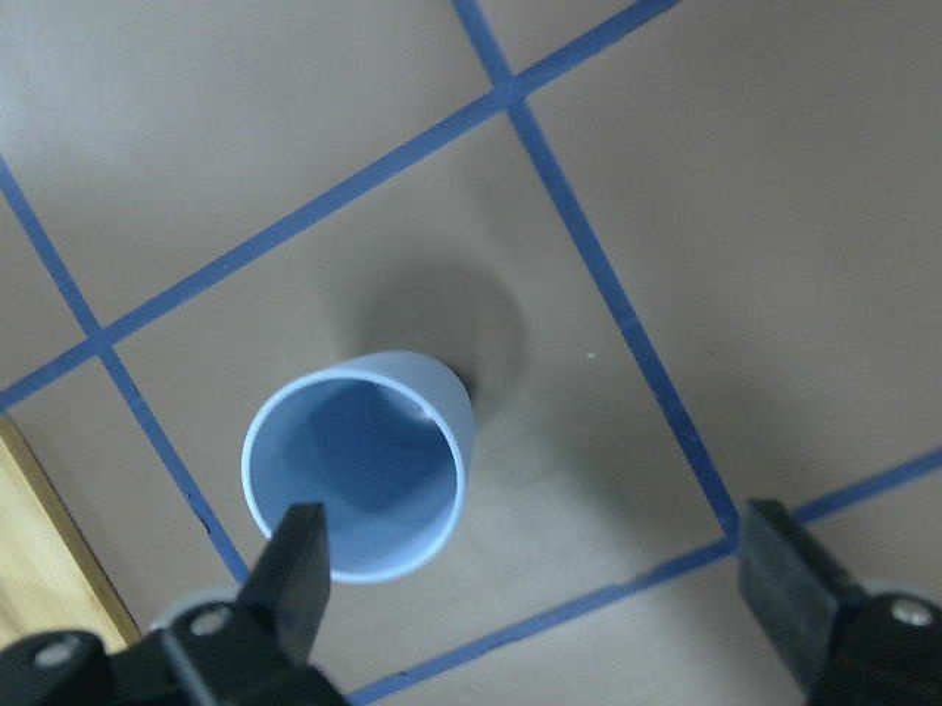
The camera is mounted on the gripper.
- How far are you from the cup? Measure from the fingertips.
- 0.174m
